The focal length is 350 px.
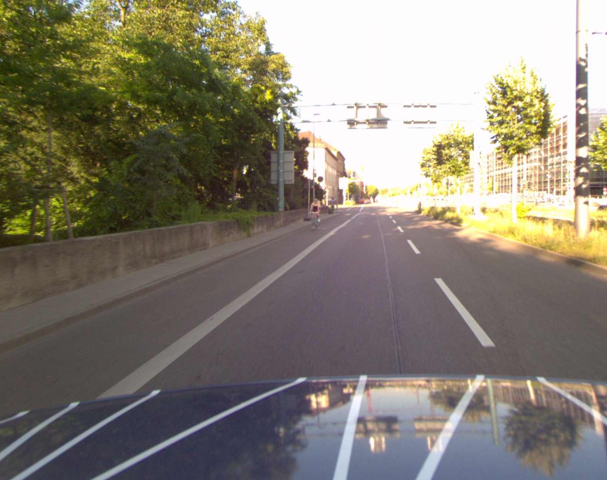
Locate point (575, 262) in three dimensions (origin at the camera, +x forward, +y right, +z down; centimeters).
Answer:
(665, 588, 53)

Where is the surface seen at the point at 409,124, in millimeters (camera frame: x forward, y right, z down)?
(18273, 6013, -6500)

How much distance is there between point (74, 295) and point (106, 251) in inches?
35.8

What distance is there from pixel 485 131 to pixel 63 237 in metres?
15.5

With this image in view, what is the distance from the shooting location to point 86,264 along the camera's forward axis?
665 centimetres

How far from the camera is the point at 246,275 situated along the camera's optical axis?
8125mm

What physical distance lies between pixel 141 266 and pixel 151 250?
1.43ft

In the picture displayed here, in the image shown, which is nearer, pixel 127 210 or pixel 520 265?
pixel 520 265

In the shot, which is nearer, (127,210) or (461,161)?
(127,210)

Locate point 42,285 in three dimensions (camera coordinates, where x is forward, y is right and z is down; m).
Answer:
(5.94, -3.72, 0.61)

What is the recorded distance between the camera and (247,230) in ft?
44.1

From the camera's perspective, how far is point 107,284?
7147 mm

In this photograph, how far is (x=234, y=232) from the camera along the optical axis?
40.9 ft

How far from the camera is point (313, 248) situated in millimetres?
11790

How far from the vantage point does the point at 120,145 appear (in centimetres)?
1264

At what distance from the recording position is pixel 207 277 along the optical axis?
8158 mm

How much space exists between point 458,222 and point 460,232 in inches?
99.6

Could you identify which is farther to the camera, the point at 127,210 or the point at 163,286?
the point at 127,210

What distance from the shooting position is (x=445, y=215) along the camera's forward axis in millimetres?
22785

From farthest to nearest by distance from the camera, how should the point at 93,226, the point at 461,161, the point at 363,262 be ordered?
the point at 461,161 → the point at 93,226 → the point at 363,262

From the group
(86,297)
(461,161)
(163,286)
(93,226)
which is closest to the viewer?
(86,297)

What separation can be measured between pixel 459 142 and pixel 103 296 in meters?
21.5

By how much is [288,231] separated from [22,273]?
38.9ft
